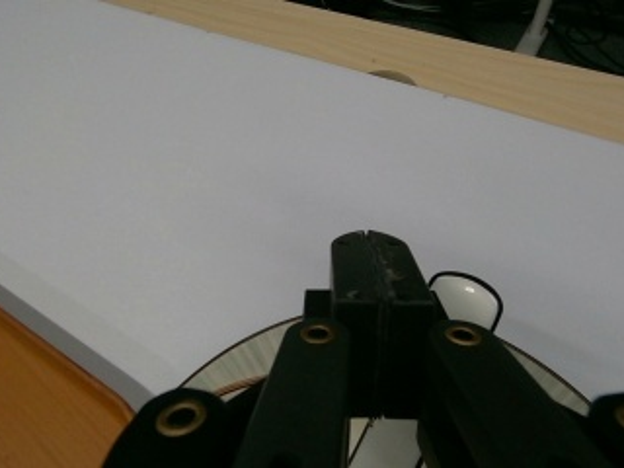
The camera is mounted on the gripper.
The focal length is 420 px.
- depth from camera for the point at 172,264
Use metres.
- 0.213 metres
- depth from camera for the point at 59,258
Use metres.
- 0.223 metres
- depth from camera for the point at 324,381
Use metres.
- 0.061 metres
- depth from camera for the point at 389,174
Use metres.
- 0.233 metres
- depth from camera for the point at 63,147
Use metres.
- 0.273 metres
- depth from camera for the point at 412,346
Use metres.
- 0.080 metres
